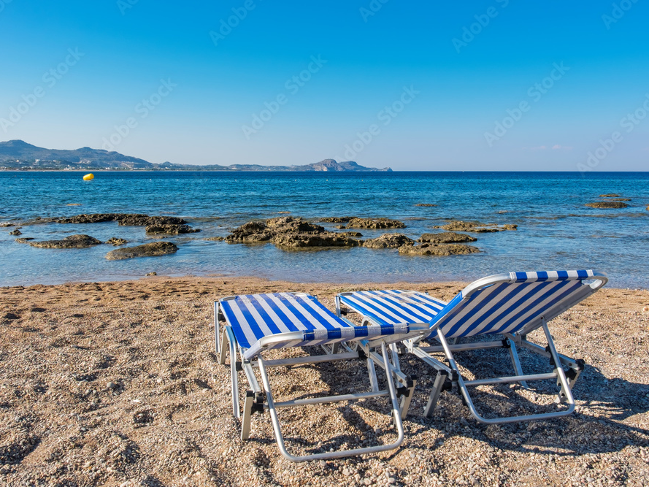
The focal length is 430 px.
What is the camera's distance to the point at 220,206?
32221 millimetres

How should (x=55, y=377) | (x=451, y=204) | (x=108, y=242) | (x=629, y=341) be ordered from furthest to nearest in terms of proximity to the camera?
(x=451, y=204) → (x=108, y=242) → (x=629, y=341) → (x=55, y=377)

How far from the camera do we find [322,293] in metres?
8.20

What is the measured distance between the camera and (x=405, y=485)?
2601 millimetres

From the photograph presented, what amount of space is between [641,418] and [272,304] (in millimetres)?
3232

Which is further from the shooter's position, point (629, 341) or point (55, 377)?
point (629, 341)

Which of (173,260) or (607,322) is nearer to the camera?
(607,322)

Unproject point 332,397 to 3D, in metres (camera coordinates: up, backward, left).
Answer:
(-1.10, -3.07, -0.06)

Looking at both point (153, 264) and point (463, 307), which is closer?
point (463, 307)

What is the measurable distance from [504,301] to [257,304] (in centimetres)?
234

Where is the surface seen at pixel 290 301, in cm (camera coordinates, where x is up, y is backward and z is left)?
(-60, -451, 35)

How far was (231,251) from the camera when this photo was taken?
562 inches

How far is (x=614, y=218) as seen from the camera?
2431 cm

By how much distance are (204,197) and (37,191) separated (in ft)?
62.6

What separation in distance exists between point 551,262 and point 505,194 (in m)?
38.2

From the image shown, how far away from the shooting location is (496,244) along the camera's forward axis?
15.2m

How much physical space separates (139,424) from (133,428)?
0.23ft

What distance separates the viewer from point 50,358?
4442 millimetres

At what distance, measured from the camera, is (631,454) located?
2.87 meters

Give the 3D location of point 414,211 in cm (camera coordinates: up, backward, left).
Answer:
(216, -2905, -605)

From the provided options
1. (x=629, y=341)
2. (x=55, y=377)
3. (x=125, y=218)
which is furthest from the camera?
(x=125, y=218)

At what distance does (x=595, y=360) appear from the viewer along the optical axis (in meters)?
4.45

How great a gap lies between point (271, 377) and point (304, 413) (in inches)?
29.8
